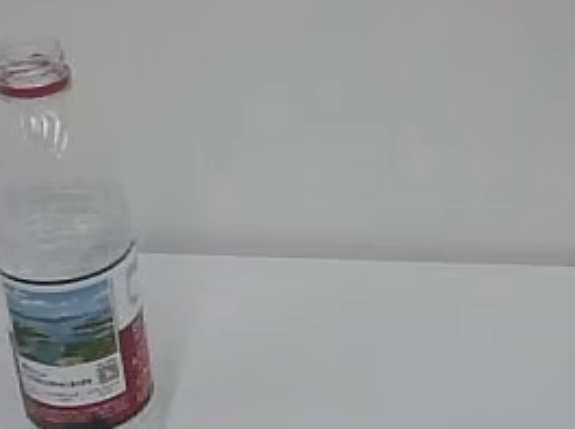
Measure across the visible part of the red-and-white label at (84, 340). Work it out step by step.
True size ~ 5.8 cm
Opposite edges: (15, 351), (144, 332)
Apparent size = sqrt((144 - 15)**2 + (351 - 332)**2) = 130 px
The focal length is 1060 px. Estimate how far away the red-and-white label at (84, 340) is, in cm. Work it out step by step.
Depth = focal length * true size / apparent size = 1060 * 5.8 / 130 = 47.3 cm
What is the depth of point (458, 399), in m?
0.59
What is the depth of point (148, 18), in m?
0.65
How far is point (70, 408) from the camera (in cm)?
50.1
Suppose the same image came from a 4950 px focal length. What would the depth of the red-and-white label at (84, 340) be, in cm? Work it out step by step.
Depth = focal length * true size / apparent size = 4950 * 5.8 / 130 = 220.8 cm
